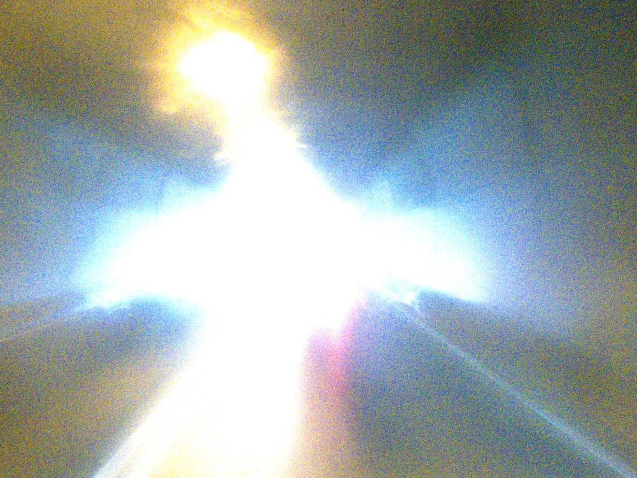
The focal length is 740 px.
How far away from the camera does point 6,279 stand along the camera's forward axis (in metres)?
15.7

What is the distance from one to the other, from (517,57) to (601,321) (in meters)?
4.69

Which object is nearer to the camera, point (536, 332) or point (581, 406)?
point (581, 406)

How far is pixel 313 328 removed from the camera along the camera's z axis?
1012 inches

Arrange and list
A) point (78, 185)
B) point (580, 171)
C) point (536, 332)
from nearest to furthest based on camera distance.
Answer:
point (580, 171)
point (536, 332)
point (78, 185)

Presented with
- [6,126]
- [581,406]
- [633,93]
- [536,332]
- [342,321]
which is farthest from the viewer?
[342,321]

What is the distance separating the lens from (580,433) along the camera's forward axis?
6.16 meters

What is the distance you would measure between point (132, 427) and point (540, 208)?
873 cm

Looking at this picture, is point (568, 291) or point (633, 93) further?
point (568, 291)

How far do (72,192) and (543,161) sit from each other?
43.9ft

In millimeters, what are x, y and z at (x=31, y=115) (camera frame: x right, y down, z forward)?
(-6316, -2583, 16260)

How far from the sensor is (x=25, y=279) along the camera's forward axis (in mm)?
16745

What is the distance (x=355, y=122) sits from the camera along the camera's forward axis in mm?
21495

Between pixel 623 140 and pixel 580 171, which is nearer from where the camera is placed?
pixel 623 140

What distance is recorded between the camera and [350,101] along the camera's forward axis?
21.2 meters

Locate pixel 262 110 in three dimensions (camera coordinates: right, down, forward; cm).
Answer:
(-156, -340, 2035)

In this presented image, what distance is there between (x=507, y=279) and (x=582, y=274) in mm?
4110

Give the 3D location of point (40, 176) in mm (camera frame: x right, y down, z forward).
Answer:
(-6616, -1420, 17588)

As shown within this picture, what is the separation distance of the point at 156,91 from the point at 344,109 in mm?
5929

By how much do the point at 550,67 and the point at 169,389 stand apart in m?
7.34

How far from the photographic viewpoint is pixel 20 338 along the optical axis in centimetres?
1209

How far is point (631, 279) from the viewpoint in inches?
350

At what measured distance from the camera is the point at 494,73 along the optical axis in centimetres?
1365
